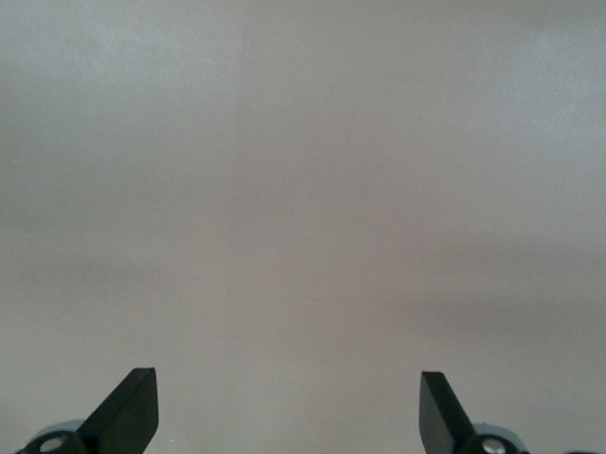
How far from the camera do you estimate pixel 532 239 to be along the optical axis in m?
0.581

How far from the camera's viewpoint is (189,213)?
1.986 ft

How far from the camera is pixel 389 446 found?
2.187 ft

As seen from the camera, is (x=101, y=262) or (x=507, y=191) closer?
(x=507, y=191)

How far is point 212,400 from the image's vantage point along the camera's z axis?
2.191 ft

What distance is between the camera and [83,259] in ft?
2.070

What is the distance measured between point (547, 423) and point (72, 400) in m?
0.705

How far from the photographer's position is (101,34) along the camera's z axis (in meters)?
0.561

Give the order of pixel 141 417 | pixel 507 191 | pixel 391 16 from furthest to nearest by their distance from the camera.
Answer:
pixel 507 191, pixel 391 16, pixel 141 417

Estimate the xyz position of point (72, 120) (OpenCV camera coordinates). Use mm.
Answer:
(-299, -138, 588)

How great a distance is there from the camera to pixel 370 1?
53.0cm

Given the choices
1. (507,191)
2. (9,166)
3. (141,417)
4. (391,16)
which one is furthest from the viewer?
(9,166)

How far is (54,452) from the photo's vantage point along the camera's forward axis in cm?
10.7

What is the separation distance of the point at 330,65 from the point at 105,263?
0.404m

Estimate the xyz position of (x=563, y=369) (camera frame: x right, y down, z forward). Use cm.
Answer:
(37.1, 20.3, 62.0)

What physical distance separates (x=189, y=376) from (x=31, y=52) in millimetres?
481

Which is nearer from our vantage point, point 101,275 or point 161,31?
point 161,31

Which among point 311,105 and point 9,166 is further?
point 9,166

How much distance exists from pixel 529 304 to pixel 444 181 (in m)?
0.211

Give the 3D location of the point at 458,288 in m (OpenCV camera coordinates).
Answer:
(0.213, 0.084, 0.603)

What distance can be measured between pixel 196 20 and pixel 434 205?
38.0 centimetres

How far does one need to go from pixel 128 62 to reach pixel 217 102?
0.121 m

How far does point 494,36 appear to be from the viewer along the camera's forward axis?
0.528 metres
